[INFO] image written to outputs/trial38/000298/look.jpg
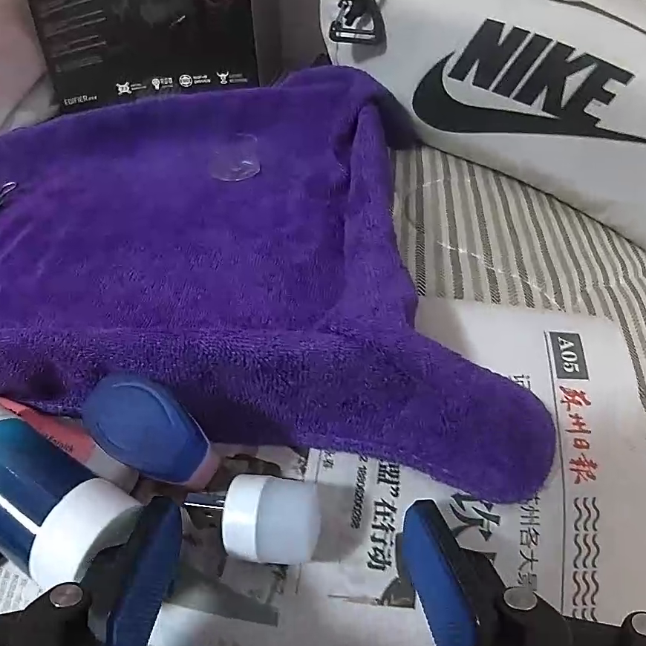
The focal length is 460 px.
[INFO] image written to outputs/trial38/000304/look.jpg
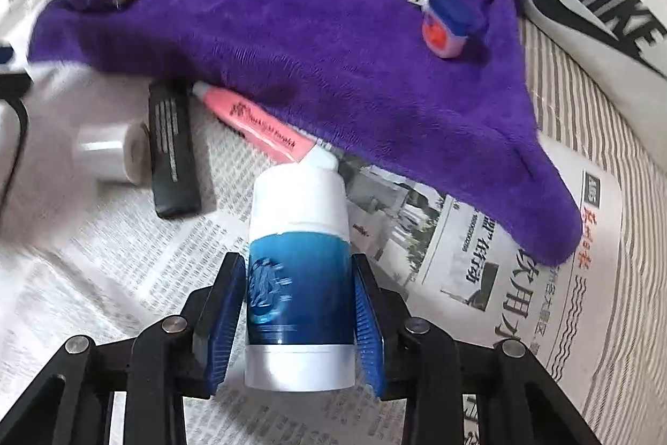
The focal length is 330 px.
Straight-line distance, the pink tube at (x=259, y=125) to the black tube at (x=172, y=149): 42 millimetres.
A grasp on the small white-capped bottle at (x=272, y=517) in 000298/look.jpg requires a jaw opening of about 25 millimetres.
